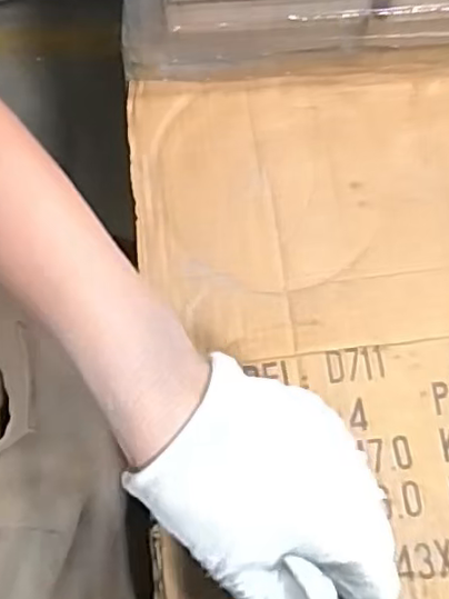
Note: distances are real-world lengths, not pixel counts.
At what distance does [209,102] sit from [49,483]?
0.919 feet

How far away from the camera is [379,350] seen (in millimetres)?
450

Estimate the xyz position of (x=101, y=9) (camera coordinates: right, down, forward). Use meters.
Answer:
(-0.231, -0.547, 1.231)

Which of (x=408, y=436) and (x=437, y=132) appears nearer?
(x=408, y=436)

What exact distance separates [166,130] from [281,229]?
113 millimetres

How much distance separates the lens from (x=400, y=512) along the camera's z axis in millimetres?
434

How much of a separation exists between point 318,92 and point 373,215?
0.334 feet

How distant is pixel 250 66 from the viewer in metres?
0.498

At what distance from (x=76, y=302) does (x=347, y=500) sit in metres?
0.131

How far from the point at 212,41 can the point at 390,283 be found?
209 millimetres

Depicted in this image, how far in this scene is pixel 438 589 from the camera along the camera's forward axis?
16.75 inches

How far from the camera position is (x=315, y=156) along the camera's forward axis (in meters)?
0.483

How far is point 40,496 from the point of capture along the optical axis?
409mm

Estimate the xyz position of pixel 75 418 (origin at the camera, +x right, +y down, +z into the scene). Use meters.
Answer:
(-0.093, 0.071, 0.433)

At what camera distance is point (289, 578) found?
0.284 meters

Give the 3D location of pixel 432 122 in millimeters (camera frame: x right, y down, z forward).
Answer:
(151, -130, 490)

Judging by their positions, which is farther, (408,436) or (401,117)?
(401,117)

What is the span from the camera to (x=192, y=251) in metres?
0.472

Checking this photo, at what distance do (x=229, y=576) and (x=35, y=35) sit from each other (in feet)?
3.828

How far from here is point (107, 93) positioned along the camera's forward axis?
1189mm
